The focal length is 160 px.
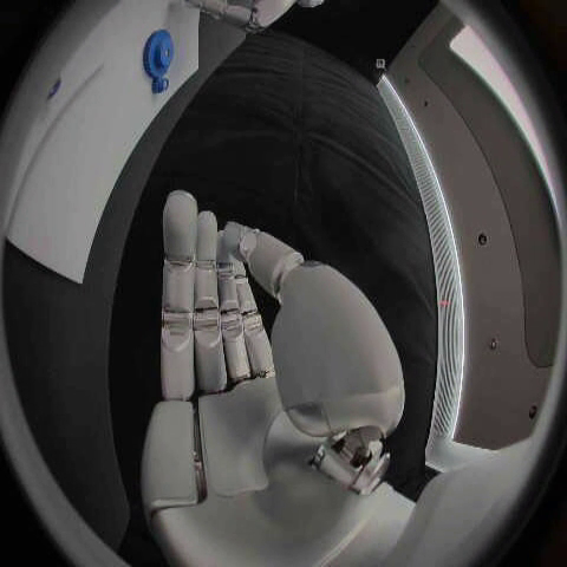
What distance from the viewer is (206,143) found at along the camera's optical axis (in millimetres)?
556

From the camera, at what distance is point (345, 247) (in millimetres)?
724

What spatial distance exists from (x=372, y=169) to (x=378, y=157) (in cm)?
21.8

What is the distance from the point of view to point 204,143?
0.553 meters

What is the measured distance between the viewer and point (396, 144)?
1.199 metres

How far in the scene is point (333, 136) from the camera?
86.5 cm

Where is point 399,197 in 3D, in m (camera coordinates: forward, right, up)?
(0.983, 0.968, 0.541)

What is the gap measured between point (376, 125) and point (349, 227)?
1.288 meters

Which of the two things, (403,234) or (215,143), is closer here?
(215,143)

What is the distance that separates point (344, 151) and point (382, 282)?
0.718m

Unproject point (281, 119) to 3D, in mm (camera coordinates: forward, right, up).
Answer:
(738, 18, 756)

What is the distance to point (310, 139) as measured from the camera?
783mm

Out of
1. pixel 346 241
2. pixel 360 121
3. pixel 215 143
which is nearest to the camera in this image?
pixel 215 143

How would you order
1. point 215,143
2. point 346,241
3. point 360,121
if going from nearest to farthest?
point 215,143, point 346,241, point 360,121

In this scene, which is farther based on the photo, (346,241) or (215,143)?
(346,241)

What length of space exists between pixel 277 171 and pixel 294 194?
0.121 metres

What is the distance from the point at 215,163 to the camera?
563 millimetres

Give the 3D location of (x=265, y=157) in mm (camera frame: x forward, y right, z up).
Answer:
(661, -63, 472)

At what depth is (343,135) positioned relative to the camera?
2.967 feet

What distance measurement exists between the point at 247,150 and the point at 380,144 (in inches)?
50.23

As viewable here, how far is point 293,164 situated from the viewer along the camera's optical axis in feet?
2.332

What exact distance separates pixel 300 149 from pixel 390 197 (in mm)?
733

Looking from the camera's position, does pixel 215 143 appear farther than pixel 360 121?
No
